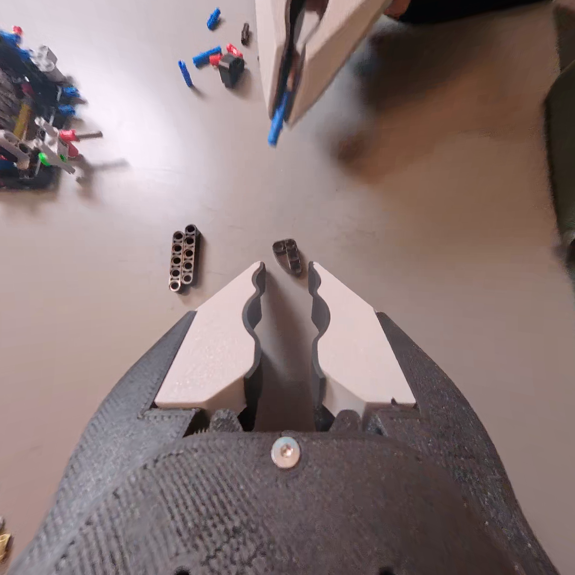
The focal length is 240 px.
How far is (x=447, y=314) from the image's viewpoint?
0.150m

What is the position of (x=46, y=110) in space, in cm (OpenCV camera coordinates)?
(-17.0, -12.5, 17.0)

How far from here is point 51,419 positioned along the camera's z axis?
0.139 meters

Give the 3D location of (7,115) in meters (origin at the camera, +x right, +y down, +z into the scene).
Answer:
(-0.181, -0.111, 0.156)

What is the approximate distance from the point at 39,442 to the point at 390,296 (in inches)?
8.74

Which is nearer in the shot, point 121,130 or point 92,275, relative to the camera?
point 92,275

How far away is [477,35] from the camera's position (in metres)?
0.192

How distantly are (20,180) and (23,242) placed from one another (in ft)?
0.132

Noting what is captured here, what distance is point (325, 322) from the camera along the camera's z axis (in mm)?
92

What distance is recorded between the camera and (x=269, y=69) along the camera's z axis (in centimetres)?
10.7

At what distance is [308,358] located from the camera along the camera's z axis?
14.6cm

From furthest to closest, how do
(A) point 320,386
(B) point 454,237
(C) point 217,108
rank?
(C) point 217,108
(B) point 454,237
(A) point 320,386

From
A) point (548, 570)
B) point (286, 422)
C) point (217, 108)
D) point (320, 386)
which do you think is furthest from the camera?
point (217, 108)

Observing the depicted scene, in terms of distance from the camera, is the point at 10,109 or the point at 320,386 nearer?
the point at 320,386

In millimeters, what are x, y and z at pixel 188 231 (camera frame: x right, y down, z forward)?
(-64, -36, 157)

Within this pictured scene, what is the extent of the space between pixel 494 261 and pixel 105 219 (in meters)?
0.260

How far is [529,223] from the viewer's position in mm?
161

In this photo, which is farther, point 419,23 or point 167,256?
point 419,23

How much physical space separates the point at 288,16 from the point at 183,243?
0.118m

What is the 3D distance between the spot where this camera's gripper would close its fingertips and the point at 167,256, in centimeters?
7.9

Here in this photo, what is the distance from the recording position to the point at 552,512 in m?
0.129

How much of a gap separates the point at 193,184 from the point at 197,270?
0.063m

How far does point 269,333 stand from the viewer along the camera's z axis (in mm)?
149

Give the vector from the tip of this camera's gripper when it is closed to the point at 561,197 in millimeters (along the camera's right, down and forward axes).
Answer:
(177, -44, 3)

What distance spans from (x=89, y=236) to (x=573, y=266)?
310mm

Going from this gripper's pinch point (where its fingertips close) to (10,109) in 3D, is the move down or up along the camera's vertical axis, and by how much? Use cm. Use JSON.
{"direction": "up", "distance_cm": 10.3}

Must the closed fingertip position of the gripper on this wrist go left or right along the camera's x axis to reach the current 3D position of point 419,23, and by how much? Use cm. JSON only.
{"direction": "right", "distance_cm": 10.6}
